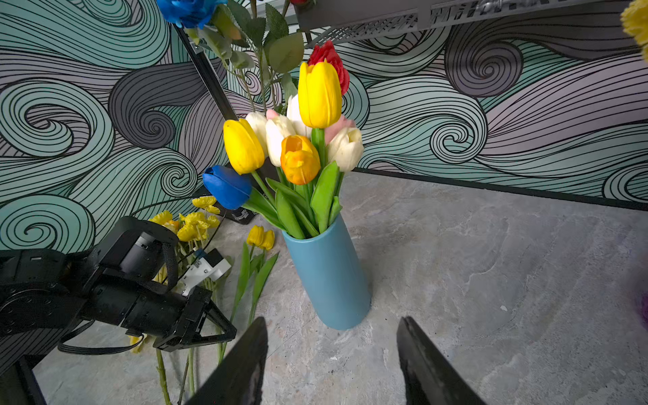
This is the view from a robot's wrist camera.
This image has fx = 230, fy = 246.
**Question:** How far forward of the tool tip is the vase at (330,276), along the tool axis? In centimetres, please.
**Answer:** Around 15.8 centimeters

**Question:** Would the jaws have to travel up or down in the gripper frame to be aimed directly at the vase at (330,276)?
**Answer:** Down

